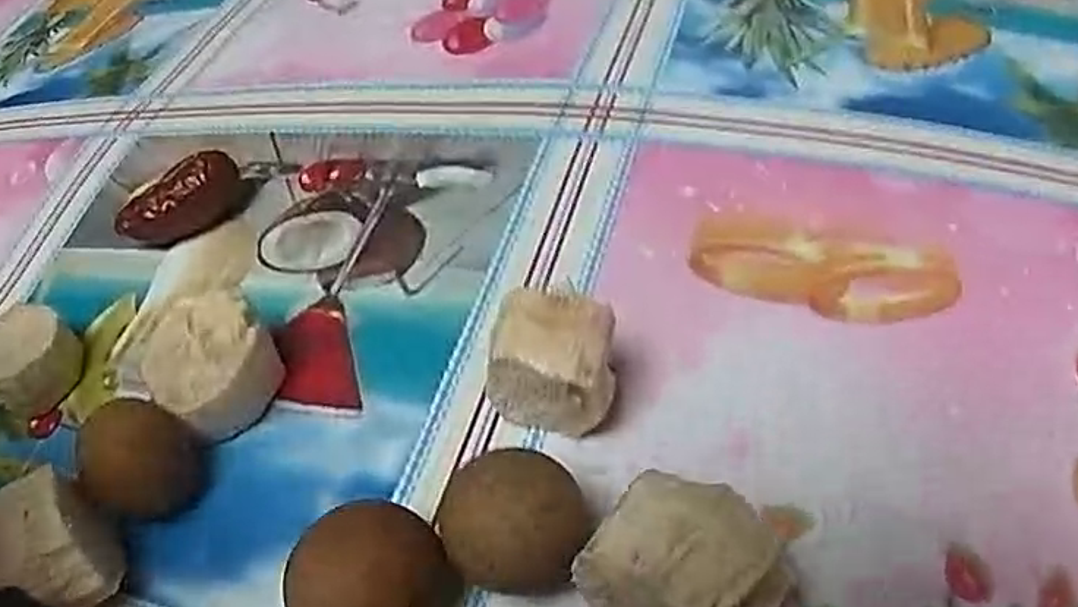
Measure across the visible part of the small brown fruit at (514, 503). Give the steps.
Physical size ≈ 2.0 cm
Edges: (514, 449), (514, 593)
Size in pixels = 593 − 449 = 144 px
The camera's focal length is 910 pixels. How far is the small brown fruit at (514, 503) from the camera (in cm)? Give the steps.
Depth = focal length × physical size / size in pixels = 910 × 2.0 / 144 = 12.6 cm
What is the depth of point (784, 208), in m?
0.17
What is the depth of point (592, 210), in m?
0.18
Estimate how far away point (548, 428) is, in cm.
14.9
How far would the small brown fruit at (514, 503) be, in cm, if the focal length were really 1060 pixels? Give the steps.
Depth = focal length × physical size / size in pixels = 1060 × 2.0 / 144 = 14.7 cm
